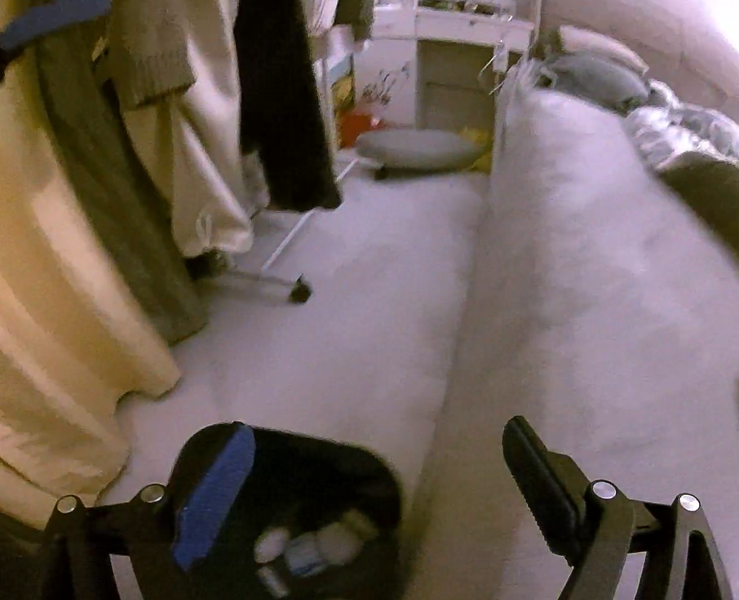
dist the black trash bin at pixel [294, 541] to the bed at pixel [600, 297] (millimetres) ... 496
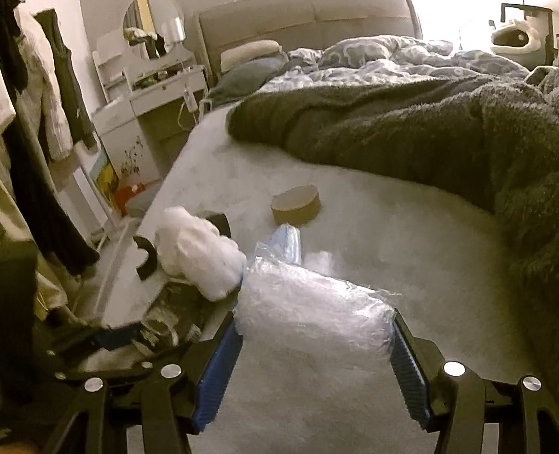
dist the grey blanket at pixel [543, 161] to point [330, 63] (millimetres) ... 1430
